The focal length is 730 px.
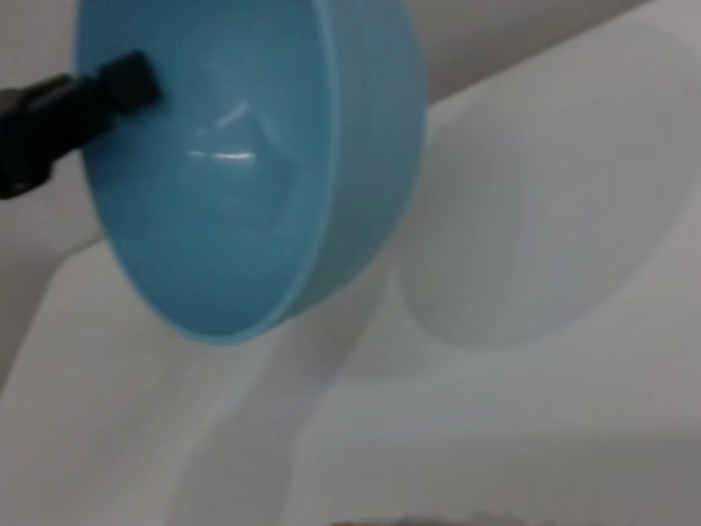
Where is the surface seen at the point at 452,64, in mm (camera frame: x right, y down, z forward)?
(60, -117, 434)

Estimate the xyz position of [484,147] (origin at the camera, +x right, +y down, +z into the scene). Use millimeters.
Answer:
(73, -62, 396)

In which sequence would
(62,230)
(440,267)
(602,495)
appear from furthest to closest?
(62,230) > (440,267) > (602,495)

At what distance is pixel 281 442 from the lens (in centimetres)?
41.2

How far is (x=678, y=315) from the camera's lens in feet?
0.94

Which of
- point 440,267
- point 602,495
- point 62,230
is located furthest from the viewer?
point 62,230

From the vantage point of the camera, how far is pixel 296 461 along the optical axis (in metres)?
0.40

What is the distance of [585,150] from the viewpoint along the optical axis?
349mm

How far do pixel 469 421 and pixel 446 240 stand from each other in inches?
3.97

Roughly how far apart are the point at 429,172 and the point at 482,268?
3.21 inches

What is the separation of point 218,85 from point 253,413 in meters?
0.20

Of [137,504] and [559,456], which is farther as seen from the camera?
[137,504]

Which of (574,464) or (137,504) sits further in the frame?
(137,504)

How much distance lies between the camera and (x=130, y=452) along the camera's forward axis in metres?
0.52

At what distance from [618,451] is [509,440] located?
1.89 inches

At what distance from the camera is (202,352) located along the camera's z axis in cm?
50.7

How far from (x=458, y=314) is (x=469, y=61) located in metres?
0.16

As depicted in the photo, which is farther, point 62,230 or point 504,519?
point 62,230

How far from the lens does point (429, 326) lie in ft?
1.22

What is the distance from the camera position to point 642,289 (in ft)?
0.99

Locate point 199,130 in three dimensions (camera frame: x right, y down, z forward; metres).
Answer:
(-0.072, -0.063, 0.352)

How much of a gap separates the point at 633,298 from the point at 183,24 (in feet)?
0.75

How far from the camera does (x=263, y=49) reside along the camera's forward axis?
0.34 metres
